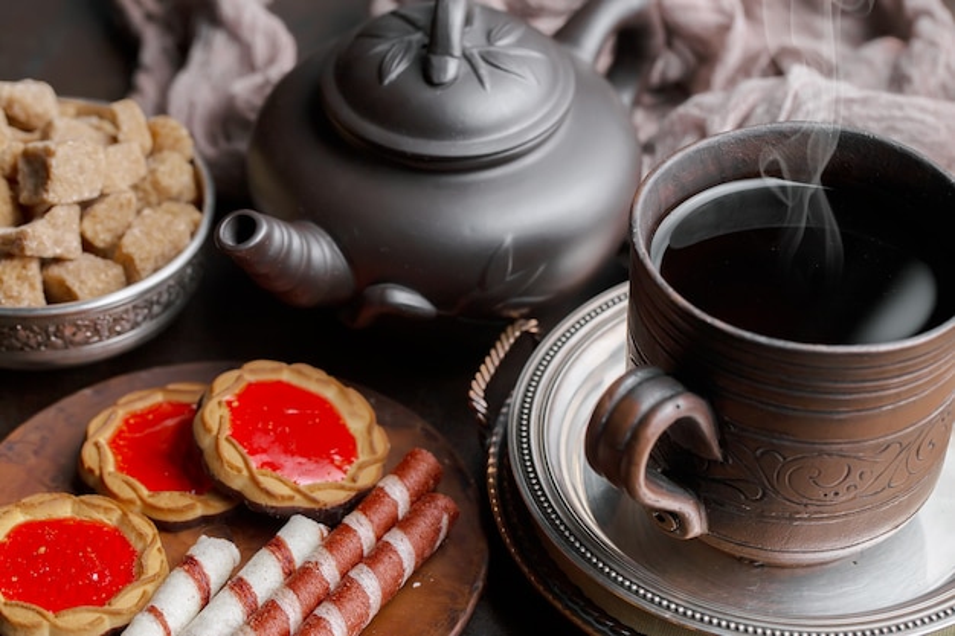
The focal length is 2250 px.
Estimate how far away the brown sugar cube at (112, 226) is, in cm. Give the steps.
Edges: (128, 188), (86, 249)
True size ≈ 2.4 cm
Apparent size = √((128 − 86)² + (249 − 188)²) = 74 px
Depth = focal length × true size ÷ apparent size = 2250 × 2.4 ÷ 74 = 73.0 cm
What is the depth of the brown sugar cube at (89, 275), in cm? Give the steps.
Edges: (43, 289), (122, 267)
True size ≈ 2.6 cm
Apparent size = √((122 − 43)² + (289 − 267)²) = 82 px
Depth = focal length × true size ÷ apparent size = 2250 × 2.6 ÷ 82 = 71.3 cm
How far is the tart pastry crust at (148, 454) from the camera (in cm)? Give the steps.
Edges: (89, 423), (235, 505)
True size ≈ 5.0 cm
Apparent size = √((235 − 89)² + (505 − 423)²) = 167 px
Depth = focal length × true size ÷ apparent size = 2250 × 5.0 ÷ 167 = 67.4 cm
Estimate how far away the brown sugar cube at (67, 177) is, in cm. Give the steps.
Edges: (17, 172), (106, 172)
True size ≈ 2.8 cm
Apparent size = 106 − 17 = 89 px
Depth = focal length × true size ÷ apparent size = 2250 × 2.8 ÷ 89 = 70.8 cm
